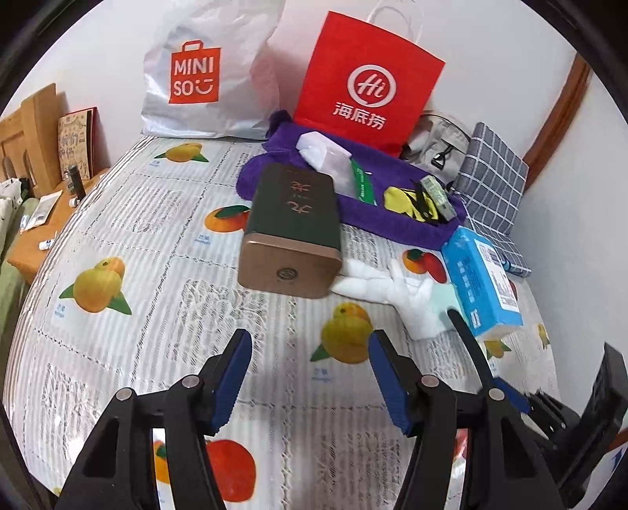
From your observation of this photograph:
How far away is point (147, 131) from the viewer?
311 mm

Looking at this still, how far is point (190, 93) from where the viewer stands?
0.249m

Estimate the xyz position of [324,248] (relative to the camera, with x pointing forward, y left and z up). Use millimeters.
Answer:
(185, -11, 19)

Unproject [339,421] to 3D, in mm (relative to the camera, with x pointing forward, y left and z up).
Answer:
(168, -24, -120)

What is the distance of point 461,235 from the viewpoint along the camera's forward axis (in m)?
0.298

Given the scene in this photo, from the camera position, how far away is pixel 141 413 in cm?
5.8

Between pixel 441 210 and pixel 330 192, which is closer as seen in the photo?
pixel 330 192

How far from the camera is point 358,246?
0.290m

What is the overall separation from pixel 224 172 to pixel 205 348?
0.242 metres

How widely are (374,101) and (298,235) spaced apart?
345 millimetres

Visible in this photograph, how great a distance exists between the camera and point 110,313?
15.5 cm

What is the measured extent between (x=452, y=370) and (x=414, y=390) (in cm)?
21.2

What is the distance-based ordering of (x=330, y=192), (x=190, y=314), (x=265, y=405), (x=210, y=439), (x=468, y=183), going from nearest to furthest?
(x=210, y=439) → (x=265, y=405) → (x=190, y=314) → (x=330, y=192) → (x=468, y=183)

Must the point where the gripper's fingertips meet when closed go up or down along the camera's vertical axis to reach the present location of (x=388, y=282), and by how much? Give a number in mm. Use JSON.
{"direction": "up", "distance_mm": 25}

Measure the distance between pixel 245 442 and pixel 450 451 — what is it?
5.87 inches

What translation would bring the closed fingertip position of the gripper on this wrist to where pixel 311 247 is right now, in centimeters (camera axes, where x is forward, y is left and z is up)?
(5.1, -0.1, 5.4)

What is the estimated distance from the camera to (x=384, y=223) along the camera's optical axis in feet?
0.991

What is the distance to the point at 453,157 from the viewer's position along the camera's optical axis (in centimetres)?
41.8

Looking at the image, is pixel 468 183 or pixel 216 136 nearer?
pixel 216 136

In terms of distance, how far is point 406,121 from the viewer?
1.215 feet

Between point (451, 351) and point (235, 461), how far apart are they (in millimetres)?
254

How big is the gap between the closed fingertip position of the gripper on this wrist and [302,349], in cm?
7.4

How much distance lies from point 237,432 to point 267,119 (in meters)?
0.439

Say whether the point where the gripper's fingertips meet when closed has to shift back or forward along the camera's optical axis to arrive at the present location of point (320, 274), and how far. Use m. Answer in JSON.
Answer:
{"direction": "forward", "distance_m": 0.068}

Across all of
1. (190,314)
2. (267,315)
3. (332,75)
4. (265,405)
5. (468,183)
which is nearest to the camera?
(265,405)

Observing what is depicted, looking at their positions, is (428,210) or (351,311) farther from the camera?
(428,210)

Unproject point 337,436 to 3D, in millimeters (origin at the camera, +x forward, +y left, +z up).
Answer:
(160, -22, -131)
